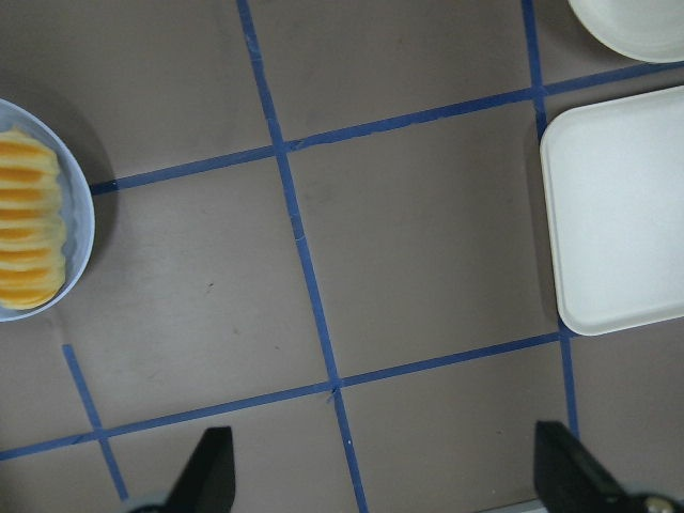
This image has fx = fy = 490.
Operator: Tell me the distance between the camera and the bread at pixel (27, 218).
Robot: 0.411 m.
Operator: Estimate the distance that separates the bread at pixel (27, 218) and the surface at (241, 47).
Robot: 0.230 m.
Operator: From where this photo was taken, how far away is the surface at (110, 107)?
Robot: 0.431 m.
Operator: What's the camera's distance to the surface at (241, 47)?
Robot: 0.424 m.
Operator: depth from camera for the surface at (16, 342)
Robot: 0.479 m.
Operator: Estimate how far from the lens the surface at (86, 154) is.
Robot: 0.440 m.
Operator: Say the depth of the surface at (159, 195).
Robot: 0.451 m.
